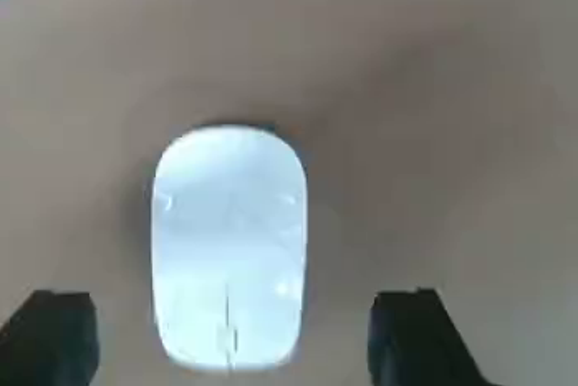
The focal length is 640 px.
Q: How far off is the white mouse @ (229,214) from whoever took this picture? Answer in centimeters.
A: 23.7 centimeters
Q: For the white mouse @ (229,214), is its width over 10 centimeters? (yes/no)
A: no
